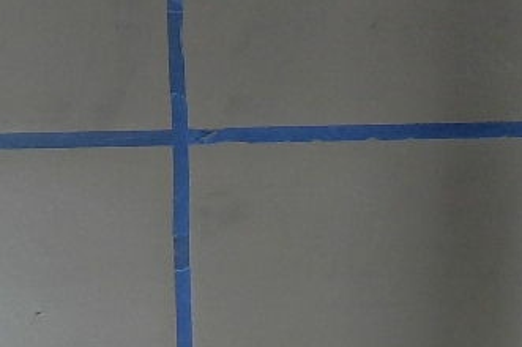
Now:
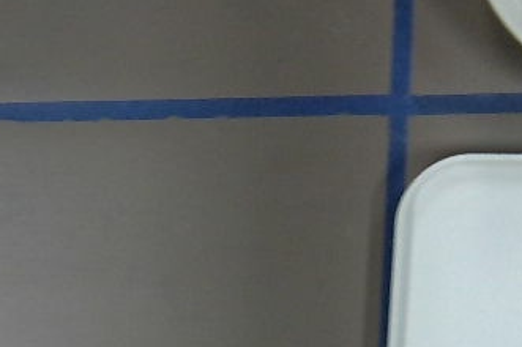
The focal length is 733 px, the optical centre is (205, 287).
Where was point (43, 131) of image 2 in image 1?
[267, 150]
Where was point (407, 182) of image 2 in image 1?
out of view
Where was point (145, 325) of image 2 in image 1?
[345, 311]
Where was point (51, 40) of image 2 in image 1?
[276, 78]
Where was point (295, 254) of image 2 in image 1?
[469, 249]
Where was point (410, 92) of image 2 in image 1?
out of view
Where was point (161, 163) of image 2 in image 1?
[361, 175]
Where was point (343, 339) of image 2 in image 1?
[508, 320]
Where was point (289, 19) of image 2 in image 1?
[463, 63]
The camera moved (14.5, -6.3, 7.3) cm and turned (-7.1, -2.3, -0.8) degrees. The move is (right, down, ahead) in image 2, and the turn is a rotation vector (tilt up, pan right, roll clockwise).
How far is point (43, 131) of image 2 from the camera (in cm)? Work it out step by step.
Match in image 1: (267, 150)
Lens distortion: small
With the camera's turn undone = (267, 150) rotated by (7.1, 2.3, 0.8) degrees = (302, 54)
Disparity in x = 302 - 43 = 259 px
Pixels from centre = 302 - 205 = 97 px
Depth = (focal length * move right - pixels from centre * move ahead) / disparity = (733 * 14.5 - 97 * 7.3) / 259 = (10628.5 - 708.1) / 259 = 9920.4 / 259 = 38.3 cm
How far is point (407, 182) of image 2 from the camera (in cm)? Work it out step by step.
Match in image 1: out of view, so can't triangulate
Depth ≈ 38.4 cm
